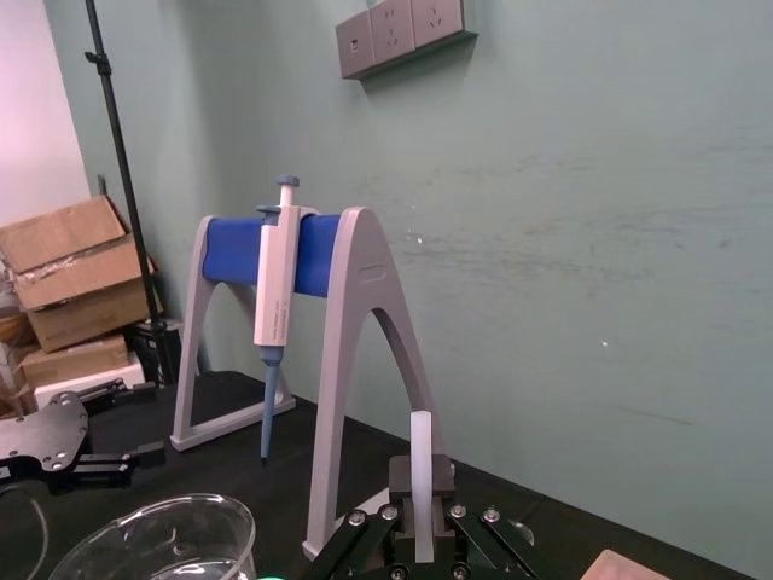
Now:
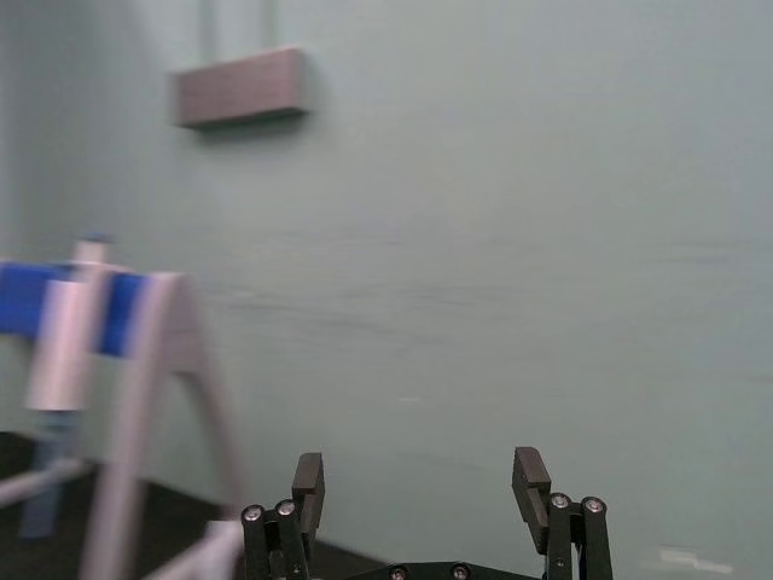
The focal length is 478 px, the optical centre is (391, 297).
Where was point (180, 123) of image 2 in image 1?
[346, 76]
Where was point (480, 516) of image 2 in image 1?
[697, 477]
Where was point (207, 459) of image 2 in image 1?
[391, 402]
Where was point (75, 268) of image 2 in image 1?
[277, 212]
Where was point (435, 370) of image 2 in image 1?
[637, 310]
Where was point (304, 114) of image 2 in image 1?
[474, 37]
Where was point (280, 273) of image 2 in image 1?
[455, 215]
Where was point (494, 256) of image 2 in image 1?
[719, 168]
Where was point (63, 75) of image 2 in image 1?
[245, 52]
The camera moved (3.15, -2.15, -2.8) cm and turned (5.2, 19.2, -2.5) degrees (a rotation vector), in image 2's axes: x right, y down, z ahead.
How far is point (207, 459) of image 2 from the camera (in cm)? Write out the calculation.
In image 1: (391, 402)
Lens distortion: small
Corrected for the turn = (391, 402) rotated by (-5.2, -19.2, 2.5) degrees = (216, 453)
Disparity in x = 216 - 207 = 9 px, too small to triangulate
Estimated depth ≈ 90.7 cm
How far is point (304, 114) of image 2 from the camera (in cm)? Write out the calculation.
In image 1: (474, 37)
Lens distortion: small
Corrected for the turn = (474, 37) rotated by (-5.2, -19.2, 2.5) degrees = (322, 92)
Disparity in y = 92 - 114 = -22 px
Pixels from centre = 92 - 297 = -205 px
Depth = (focal length × move down - pixels from centre × move ahead) / disparity = (478 × (-2.15) - (-205) × (-2.8)) / (-22) = (-1027.7 - 574) / (-22) = -1601.7 / (-22) = 72.8 cm
